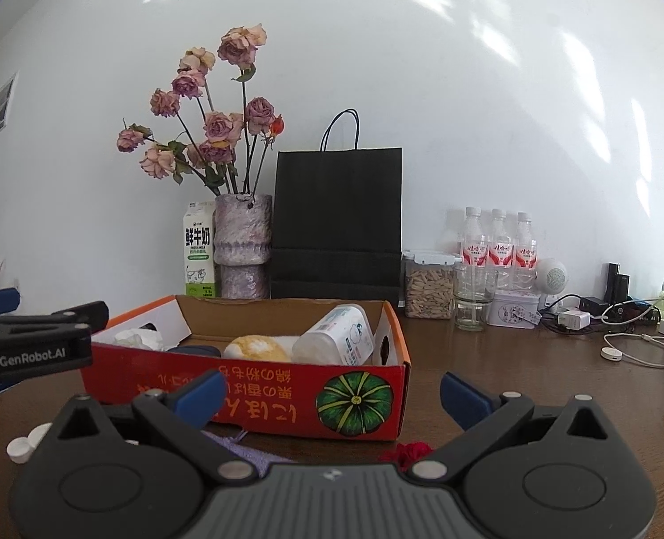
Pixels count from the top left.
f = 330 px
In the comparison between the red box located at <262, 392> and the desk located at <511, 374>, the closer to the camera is the red box.
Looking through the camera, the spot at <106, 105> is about 81.4 centimeters away.
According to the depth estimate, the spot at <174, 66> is 75.8 centimeters from the camera.
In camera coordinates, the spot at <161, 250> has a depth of 83.8 centimeters.
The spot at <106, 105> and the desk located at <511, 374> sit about 128.6 centimeters from each other.
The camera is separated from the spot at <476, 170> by 67.4 centimeters.
